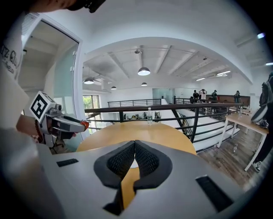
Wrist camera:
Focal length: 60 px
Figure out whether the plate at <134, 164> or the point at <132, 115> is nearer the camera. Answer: The plate at <134, 164>.
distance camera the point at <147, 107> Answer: Roughly 3.3 ft.
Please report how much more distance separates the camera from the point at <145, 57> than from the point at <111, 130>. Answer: Roughly 8.9 ft.
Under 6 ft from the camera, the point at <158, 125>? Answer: Yes.
